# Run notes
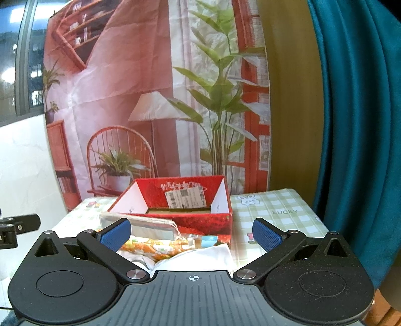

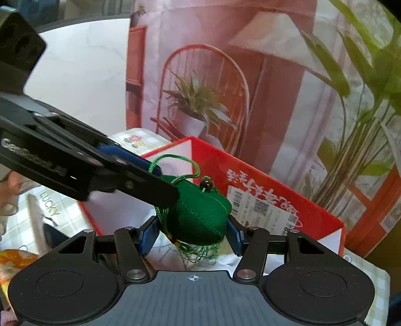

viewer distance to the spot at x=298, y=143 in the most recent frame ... 40.7 cm
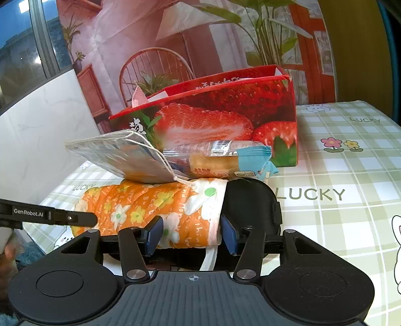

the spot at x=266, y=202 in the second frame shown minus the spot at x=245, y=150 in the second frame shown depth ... -25.5 cm
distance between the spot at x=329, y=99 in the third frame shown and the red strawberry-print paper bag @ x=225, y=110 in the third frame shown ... 51.2 cm
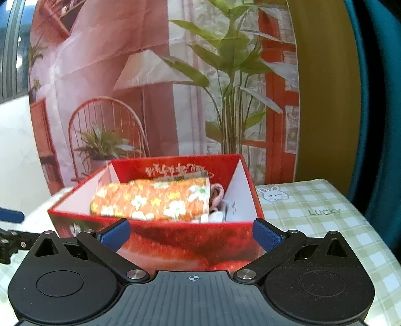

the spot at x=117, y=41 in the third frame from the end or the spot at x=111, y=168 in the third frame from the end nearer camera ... The spot at x=111, y=168 in the third frame from the end
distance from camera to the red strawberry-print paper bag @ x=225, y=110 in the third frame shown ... 23.6 cm
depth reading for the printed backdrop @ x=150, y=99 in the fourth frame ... 58.5 cm
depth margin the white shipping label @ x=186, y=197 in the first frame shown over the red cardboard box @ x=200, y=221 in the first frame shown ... 23.7 cm
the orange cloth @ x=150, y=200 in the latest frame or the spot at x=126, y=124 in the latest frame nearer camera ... The orange cloth @ x=150, y=200 in the latest frame
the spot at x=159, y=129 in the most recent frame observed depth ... 62.0 cm
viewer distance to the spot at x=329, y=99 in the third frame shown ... 46.4 cm
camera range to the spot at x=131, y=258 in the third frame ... 6.6 cm
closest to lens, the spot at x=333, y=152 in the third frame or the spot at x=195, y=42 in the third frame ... The spot at x=333, y=152 in the third frame
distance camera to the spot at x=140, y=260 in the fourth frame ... 22.4 cm
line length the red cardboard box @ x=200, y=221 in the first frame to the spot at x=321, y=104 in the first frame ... 73.5 cm
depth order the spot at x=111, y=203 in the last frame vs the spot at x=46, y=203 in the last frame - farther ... The spot at x=46, y=203 in the last frame
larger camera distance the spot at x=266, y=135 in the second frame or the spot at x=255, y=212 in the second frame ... The spot at x=266, y=135 in the second frame
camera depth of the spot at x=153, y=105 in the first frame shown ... 77.2 cm
